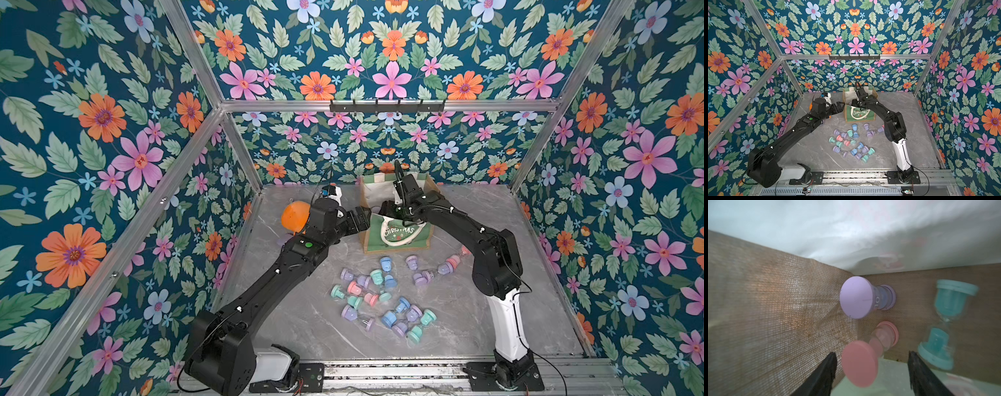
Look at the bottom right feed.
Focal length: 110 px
Prompt: In the camera's picture, would you move the gripper up or down to point at the lilac hourglass at (856,297)?
Response: up

Prompt: Would the gripper have to move left or right to meet the lilac hourglass at (856,297)?
Response: left

Prompt: How far ahead of your fingertips is the lilac hourglass at (856,297), counting only the way the gripper faces in cm?
Response: 3.6

